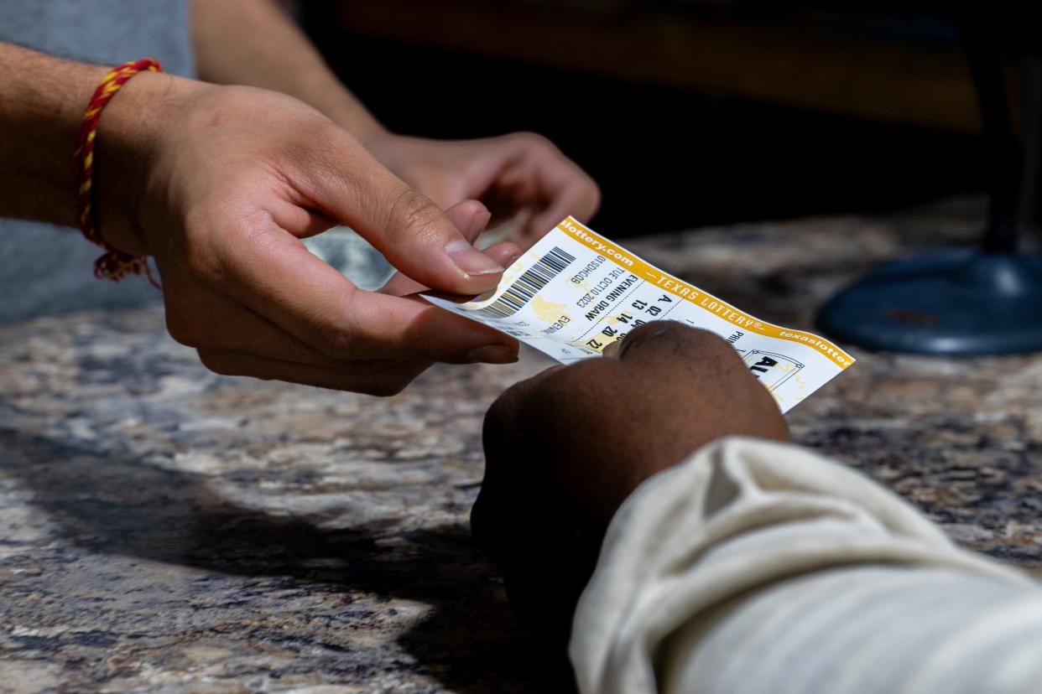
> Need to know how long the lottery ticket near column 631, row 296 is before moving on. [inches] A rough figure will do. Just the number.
5
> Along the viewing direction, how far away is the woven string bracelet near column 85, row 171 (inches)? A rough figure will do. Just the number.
23
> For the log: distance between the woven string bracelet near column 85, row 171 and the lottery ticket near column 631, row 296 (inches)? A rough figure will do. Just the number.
7
